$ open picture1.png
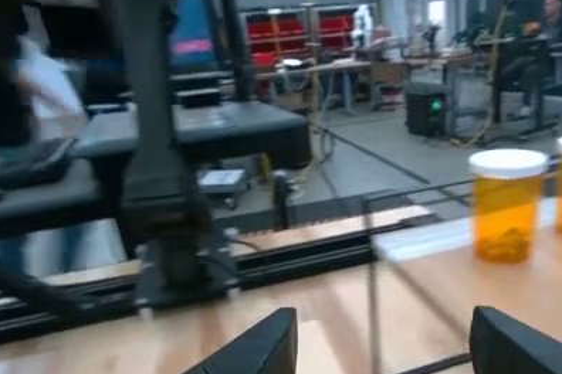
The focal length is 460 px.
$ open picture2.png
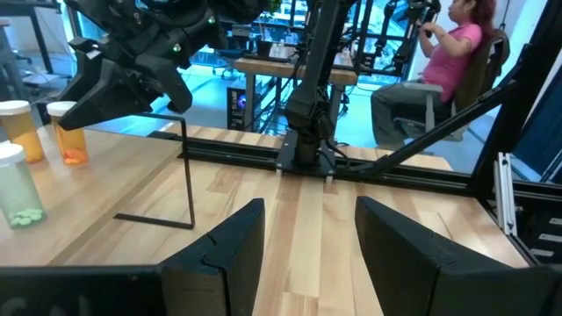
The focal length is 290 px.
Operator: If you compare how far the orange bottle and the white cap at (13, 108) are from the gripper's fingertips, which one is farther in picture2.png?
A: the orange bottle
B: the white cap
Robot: B
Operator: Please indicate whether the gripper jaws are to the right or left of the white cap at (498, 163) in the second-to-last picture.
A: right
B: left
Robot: B
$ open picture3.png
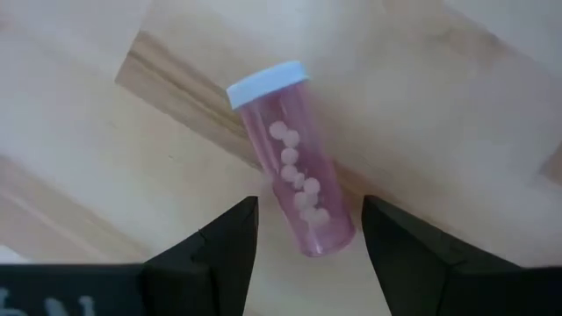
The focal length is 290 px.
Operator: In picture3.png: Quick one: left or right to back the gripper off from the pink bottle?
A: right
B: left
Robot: A
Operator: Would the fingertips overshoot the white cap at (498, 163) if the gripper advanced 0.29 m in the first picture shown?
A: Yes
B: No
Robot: A
